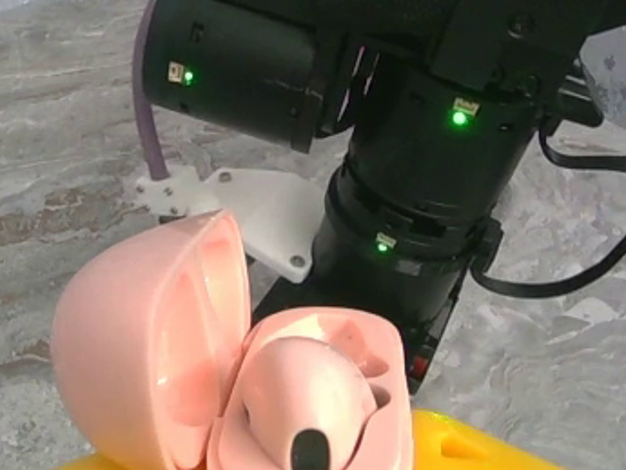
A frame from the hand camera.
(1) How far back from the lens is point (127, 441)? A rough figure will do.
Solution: Approx. 7 centimetres
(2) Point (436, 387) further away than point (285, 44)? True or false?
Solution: True
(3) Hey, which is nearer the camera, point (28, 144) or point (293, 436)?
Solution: Point (293, 436)
